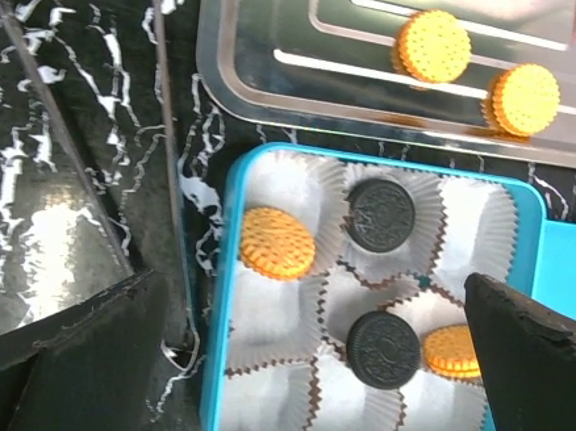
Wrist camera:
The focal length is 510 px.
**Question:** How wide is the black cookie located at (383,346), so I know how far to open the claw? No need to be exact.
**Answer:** Something like 5 cm.

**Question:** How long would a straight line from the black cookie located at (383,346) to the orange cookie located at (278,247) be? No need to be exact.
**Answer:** About 9 cm.

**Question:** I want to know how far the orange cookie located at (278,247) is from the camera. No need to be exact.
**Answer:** That's 29 cm.

